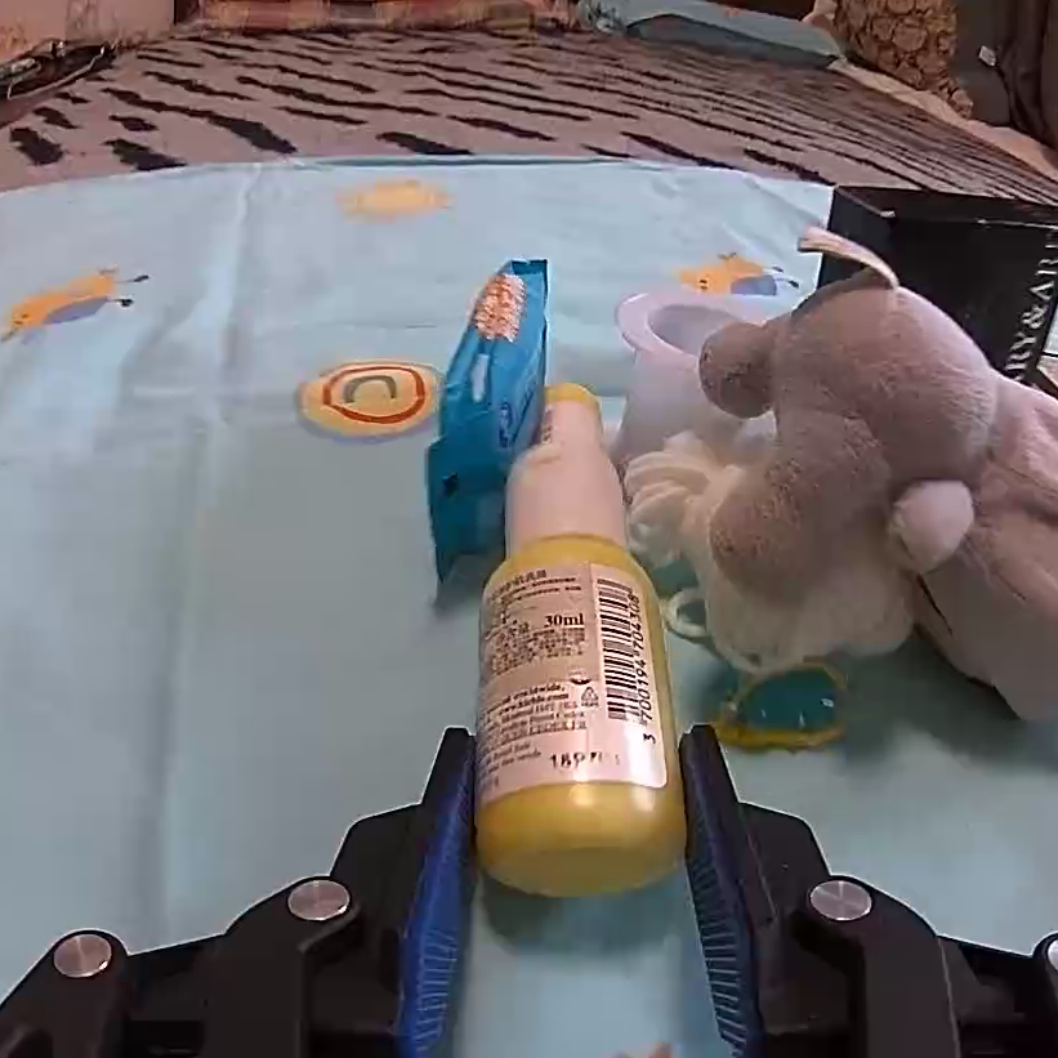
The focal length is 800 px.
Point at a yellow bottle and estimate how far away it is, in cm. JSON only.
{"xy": [577, 806], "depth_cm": 10.0}
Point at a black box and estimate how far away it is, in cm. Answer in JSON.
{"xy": [985, 259], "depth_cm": 16.4}
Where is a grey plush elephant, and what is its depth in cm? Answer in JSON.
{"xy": [1021, 527], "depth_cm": 12.6}
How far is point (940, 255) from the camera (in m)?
0.160
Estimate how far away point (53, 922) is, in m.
0.101
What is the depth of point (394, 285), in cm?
29.3
